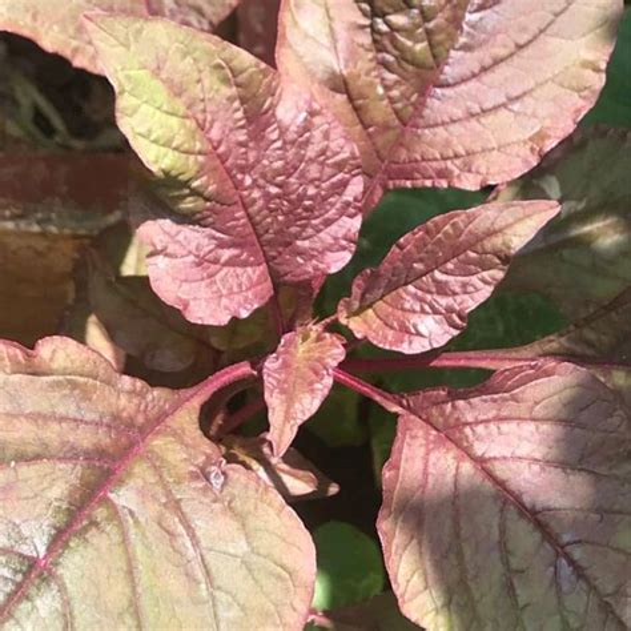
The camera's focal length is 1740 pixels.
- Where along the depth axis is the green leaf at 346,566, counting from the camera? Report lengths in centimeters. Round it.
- Maybe 56 centimeters.
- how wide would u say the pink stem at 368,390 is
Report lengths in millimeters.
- It measures about 4 millimeters.
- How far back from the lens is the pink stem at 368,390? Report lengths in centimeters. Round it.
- Looks like 49 centimeters.
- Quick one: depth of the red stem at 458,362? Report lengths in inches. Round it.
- Roughly 20 inches.
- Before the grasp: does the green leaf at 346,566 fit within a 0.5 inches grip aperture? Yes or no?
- no
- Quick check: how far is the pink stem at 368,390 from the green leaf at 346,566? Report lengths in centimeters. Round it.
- Around 9 centimeters.
